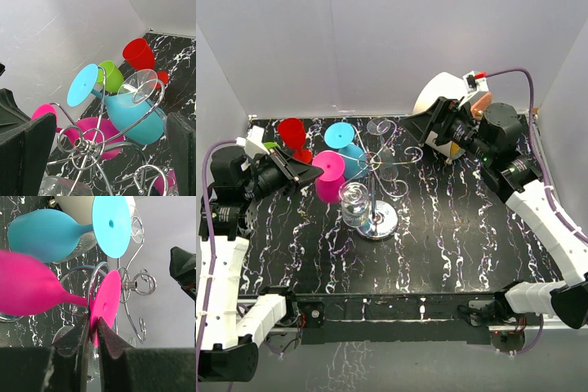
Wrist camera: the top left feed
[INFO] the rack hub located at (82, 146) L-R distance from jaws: Left by 0.041 metres
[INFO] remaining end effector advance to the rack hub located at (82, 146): 0.031 metres
